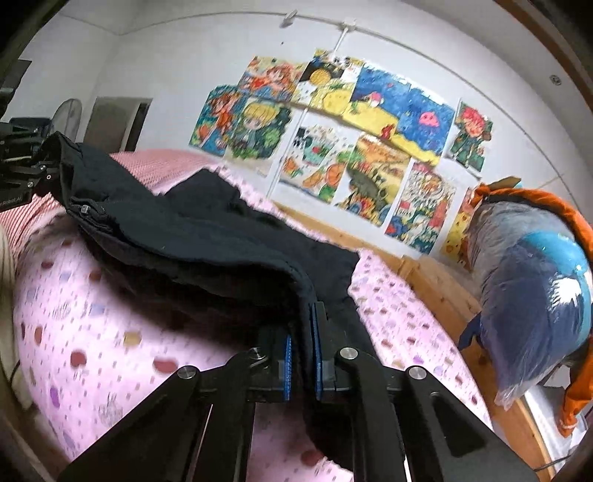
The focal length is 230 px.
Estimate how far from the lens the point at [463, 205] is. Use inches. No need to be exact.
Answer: About 35 in.
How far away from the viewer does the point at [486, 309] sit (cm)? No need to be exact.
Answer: About 34 cm.
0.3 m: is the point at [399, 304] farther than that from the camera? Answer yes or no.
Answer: yes
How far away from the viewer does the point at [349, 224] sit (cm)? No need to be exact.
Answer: Roughly 102 cm from the viewpoint.
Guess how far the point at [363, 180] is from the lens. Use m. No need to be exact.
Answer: I'd say 0.96 m.
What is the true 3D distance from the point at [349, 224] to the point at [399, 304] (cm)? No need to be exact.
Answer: Roughly 59 cm in a straight line.
